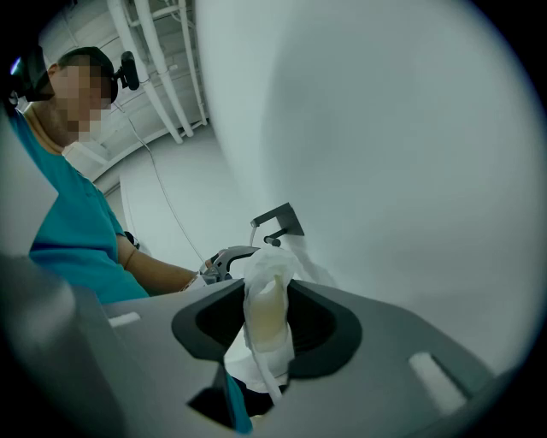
In the real scene, the surface at (251, 111) and the surface at (172, 158) are separated by 1651 millimetres, point to point.
The camera's distance to the surface at (197, 186) is greater than its distance to the surface at (258, 135) by 1037 millimetres.
The actual distance between the surface at (238, 292) and the surface at (285, 235) is close to 408 millimetres.
Along the camera's viewing axis, the surface at (238, 292) is 89 millimetres out.
The picture puts the surface at (216, 237) at a depth of 1356 millimetres.
The camera's distance to the surface at (285, 235) comes out to 490 millimetres.
